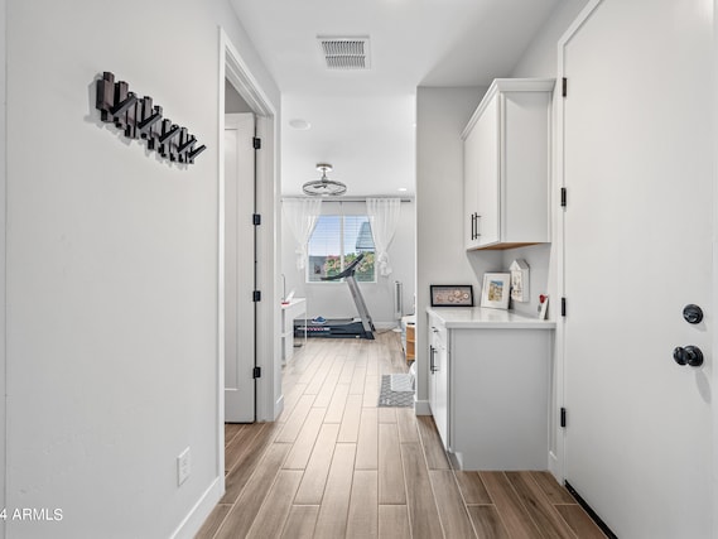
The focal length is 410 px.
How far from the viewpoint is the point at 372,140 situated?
4540 mm

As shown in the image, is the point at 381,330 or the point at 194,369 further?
the point at 381,330

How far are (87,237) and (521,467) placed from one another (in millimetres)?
2294

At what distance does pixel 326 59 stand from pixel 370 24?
0.50 metres

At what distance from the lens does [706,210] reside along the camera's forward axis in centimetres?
115

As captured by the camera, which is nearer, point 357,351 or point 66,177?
point 66,177

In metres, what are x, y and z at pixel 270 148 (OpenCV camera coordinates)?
(-0.66, -0.91, 3.07)

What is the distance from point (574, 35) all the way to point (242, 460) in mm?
2897

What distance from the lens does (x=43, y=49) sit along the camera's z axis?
3.17 ft

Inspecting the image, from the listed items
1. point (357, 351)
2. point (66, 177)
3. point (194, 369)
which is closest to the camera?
point (66, 177)

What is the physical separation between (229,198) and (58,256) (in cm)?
212

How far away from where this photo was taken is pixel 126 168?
4.22 feet

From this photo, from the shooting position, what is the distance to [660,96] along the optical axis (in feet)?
4.42

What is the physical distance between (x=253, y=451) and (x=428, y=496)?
3.73 ft

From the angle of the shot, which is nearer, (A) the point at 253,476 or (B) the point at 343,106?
(A) the point at 253,476

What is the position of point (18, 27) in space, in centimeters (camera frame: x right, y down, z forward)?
(-72, -52, 89)

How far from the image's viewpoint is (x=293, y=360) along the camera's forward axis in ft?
17.2

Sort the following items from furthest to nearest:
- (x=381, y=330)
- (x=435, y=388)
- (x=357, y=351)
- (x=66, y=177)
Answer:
1. (x=381, y=330)
2. (x=357, y=351)
3. (x=435, y=388)
4. (x=66, y=177)

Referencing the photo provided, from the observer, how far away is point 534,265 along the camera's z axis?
2.53 m

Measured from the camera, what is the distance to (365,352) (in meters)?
5.69

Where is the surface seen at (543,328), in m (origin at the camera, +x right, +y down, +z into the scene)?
(1.02, 0.33, 2.20)

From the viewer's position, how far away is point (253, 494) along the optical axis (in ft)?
6.70

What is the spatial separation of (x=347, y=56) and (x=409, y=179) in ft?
12.6
